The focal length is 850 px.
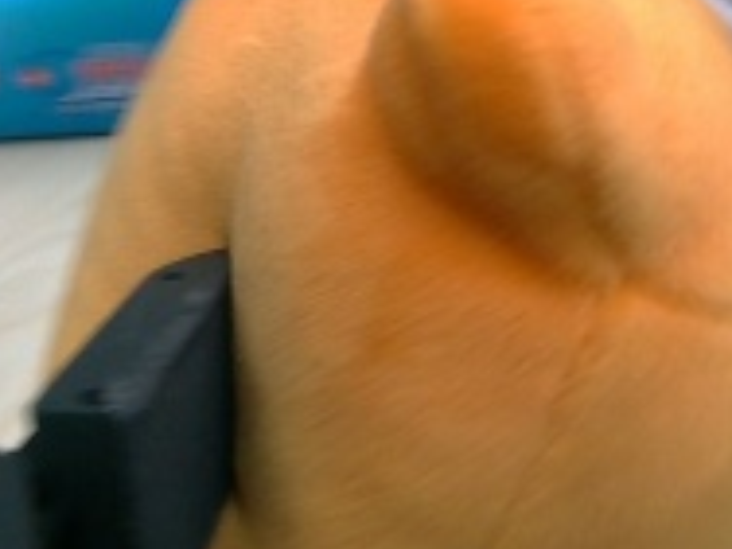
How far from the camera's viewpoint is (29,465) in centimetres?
6.9

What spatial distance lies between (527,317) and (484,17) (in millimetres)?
26

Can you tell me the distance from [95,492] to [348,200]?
32 millimetres

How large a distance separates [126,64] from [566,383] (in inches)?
8.67

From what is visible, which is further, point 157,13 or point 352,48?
point 157,13

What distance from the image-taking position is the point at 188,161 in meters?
0.093

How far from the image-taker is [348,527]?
7.8cm

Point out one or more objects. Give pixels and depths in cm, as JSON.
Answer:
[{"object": "orange plush toy", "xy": [457, 309], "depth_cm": 7.5}]

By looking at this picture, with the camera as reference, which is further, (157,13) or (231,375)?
(157,13)

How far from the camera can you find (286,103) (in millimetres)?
82

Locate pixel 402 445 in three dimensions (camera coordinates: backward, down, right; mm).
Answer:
(-76, 15, 4)

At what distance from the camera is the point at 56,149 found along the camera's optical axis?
275 mm

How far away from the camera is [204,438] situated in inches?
3.16

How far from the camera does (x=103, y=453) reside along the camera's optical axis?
0.067m

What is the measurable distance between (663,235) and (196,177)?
0.049 m

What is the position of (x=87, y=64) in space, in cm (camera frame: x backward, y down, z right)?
(-25.8, -6.3, -8.2)

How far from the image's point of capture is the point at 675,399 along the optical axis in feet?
0.241
